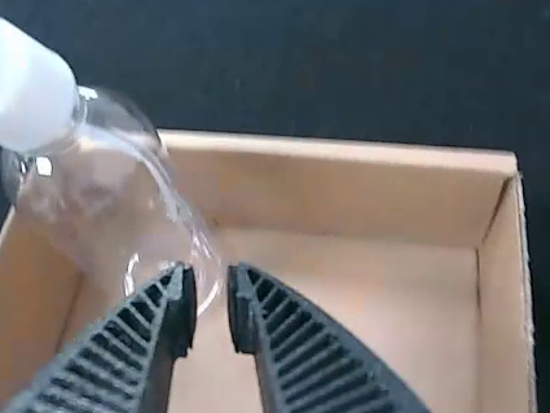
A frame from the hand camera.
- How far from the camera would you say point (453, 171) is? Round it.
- 0.17 metres
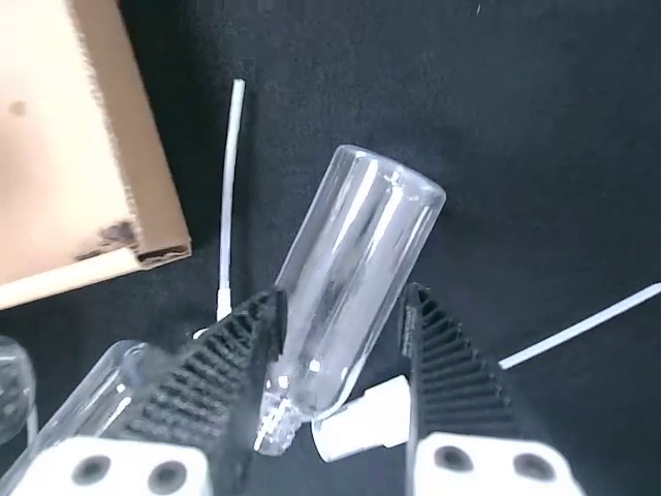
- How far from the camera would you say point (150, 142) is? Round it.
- 0.18 metres
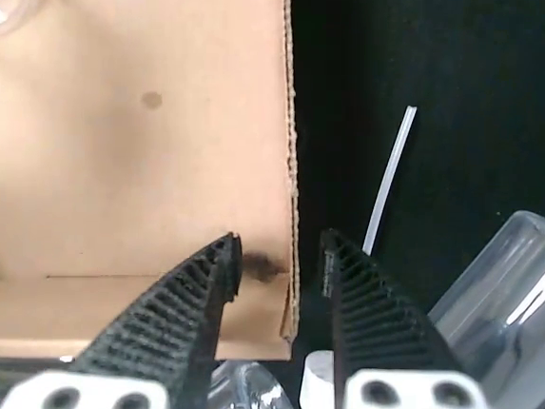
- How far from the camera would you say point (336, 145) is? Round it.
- 0.16 metres
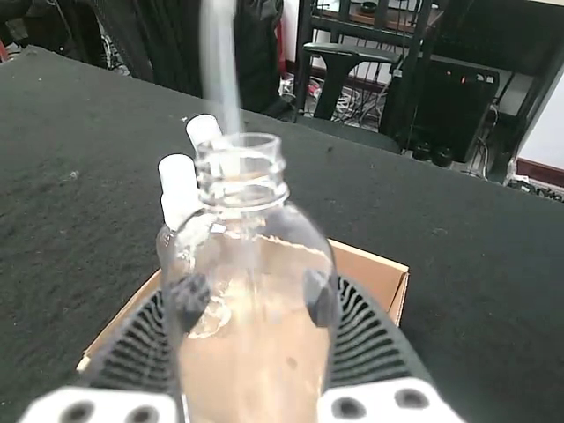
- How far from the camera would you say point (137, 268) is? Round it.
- 0.39 metres
